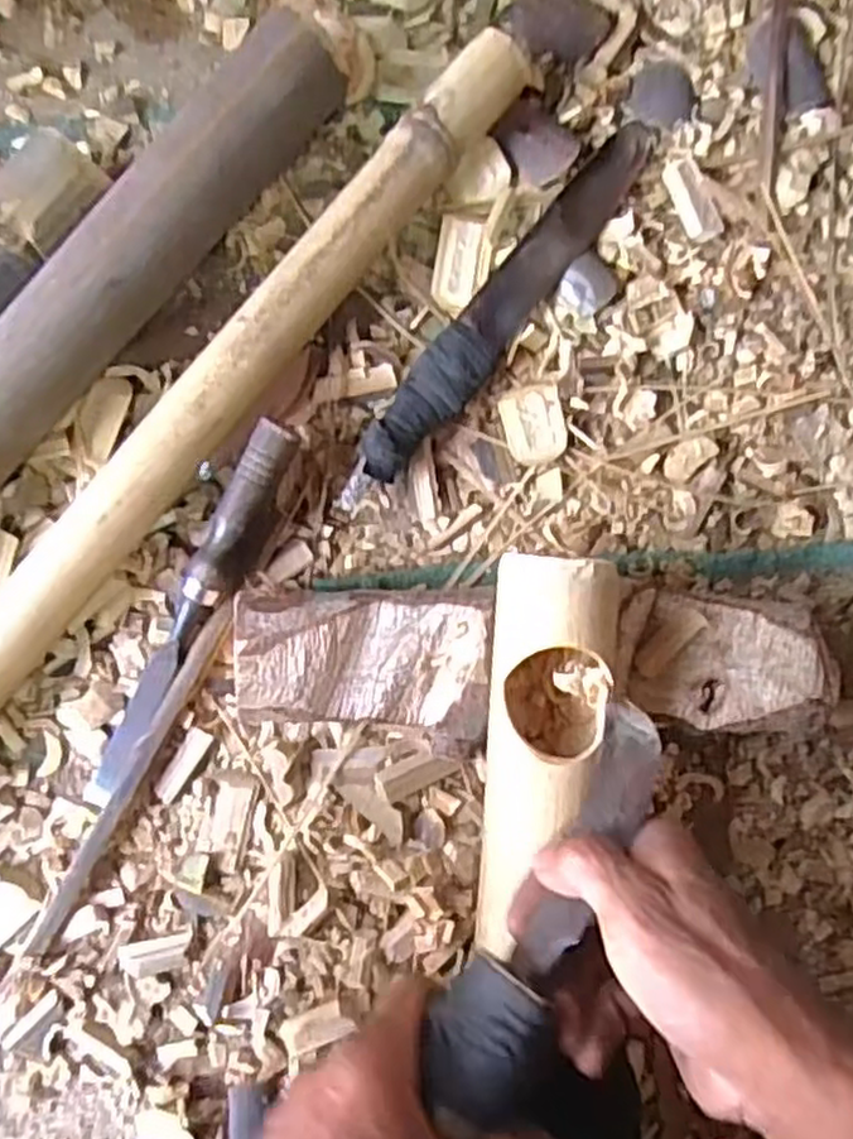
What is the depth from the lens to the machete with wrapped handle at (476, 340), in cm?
50.7
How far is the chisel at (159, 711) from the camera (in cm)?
49.4
